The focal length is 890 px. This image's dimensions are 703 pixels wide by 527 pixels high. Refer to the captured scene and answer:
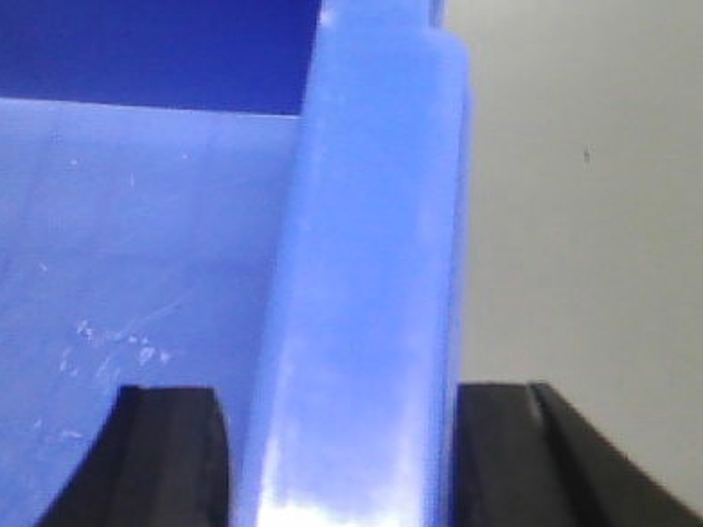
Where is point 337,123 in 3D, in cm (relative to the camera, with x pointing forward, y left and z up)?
(10.6, 0.2, 1.7)

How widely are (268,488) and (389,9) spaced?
61mm

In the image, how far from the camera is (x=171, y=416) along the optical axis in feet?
0.334

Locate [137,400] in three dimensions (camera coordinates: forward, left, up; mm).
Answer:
(107, 25, -16)

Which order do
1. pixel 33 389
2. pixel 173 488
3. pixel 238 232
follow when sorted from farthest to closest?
pixel 238 232 → pixel 33 389 → pixel 173 488

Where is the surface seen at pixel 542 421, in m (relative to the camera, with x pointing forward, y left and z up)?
(0.105, -0.022, -0.018)

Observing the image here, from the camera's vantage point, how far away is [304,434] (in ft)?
0.343

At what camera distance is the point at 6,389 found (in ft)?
0.876

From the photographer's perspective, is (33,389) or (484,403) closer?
(484,403)

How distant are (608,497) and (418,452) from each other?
0.022m

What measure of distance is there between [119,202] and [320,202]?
21.4cm

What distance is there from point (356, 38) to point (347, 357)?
4.0 cm

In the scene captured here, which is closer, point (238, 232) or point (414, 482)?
point (414, 482)

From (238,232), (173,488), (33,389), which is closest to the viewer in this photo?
(173,488)

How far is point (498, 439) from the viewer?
102 millimetres

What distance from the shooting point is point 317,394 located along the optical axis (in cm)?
10.7

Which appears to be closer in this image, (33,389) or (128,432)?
(128,432)

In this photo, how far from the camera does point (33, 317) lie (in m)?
0.277

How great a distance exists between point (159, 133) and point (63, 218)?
0.152 ft

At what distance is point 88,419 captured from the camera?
298mm

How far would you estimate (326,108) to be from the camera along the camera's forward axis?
10.8cm

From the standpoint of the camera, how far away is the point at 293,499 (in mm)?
101

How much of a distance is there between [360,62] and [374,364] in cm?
3.7
